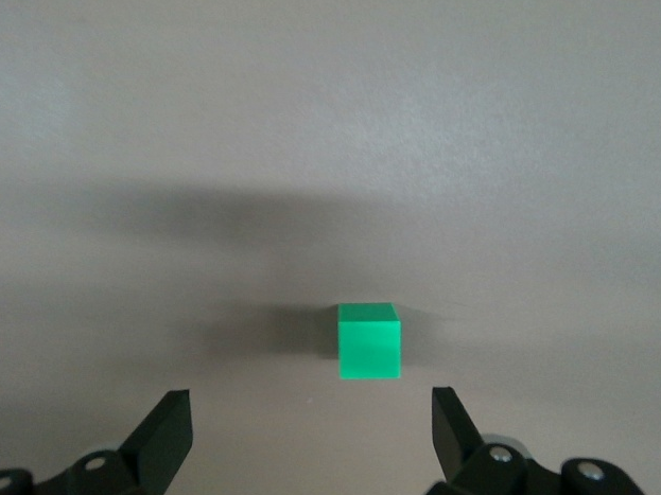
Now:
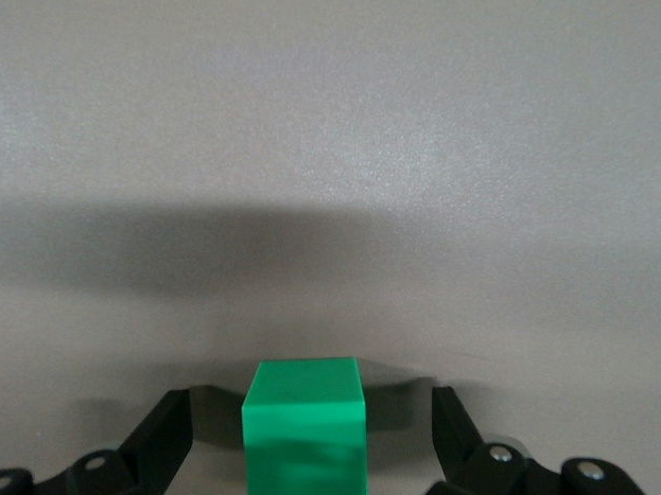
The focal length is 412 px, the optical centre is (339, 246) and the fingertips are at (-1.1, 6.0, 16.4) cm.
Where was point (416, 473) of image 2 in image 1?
[426, 364]
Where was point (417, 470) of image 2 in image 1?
[426, 362]
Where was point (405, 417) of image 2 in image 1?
[414, 334]
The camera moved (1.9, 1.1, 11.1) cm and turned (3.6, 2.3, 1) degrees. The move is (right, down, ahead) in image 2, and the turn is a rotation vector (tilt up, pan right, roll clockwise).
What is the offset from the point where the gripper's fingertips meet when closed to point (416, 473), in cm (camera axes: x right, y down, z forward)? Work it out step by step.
Match in image 1: (426, 364)
Lens distortion: small
Corrected for the turn = (426, 364) rotated by (-3.6, -2.3, -1) degrees = (413, 390)
Parallax in y = 390 - 473 = -83 px
Pixels from centre = 390 - 246 = 144 px
Depth = (focal length × move down - pixels from centre × move ahead) / parallax = (412 × 1.1 - 144 × 11.1) / (-83) = (453.2 - 1598.4) / (-83) = -1145.2 / (-83) = 13.8 cm
Right of the camera = (x - centre x) × depth / focal length = (416 - 339) × 13.8 / 412 = 2.6 cm
Down from the camera = (y - centre y) × depth / focal length = (473 - 246) × 13.8 / 412 = 7.6 cm
Offset = (right, down, depth) - fingertips = (2.6, 7.6, 13.8) - (-1.1, 6.0, 16.4) = (3.7, 1.6, -2.6) cm
Between the fingers? maybe
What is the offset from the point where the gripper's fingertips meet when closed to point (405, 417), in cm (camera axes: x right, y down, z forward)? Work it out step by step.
Match in image 1: (414, 334)
Lens distortion: small
Corrected for the turn = (414, 334) rotated by (-3.6, -2.3, -1) degrees = (400, 360)
Parallax in y = 360 - 417 = -57 px
Pixels from centre = 360 - 246 = 114 px
Depth = (focal length × move down - pixels from centre × move ahead) / parallax = (412 × 1.1 - 114 × 11.1) / (-57) = (453.2 - 1265.4) / (-57) = -812.2 / (-57) = 14.2 cm
Right of the camera = (x - centre x) × depth / focal length = (405 - 339) × 14.2 / 412 = 2.3 cm
Down from the camera = (y - centre y) × depth / focal length = (417 - 246) × 14.2 / 412 = 5.9 cm
Offset = (right, down, depth) - fingertips = (2.3, 5.9, 14.2) - (-1.1, 6.0, 16.4) = (3.4, -0.1, -2.2) cm
Between the fingers? maybe
